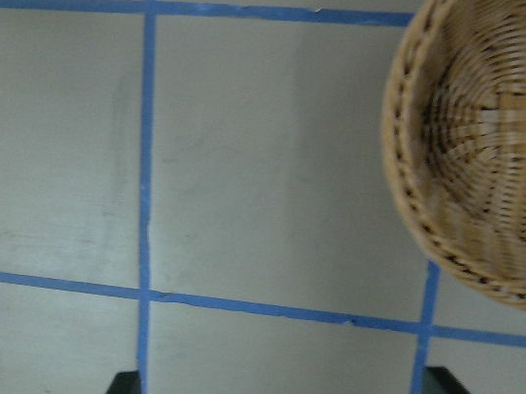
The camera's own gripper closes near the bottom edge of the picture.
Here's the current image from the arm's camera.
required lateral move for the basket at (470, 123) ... right
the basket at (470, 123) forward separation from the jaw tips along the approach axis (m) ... 0.183
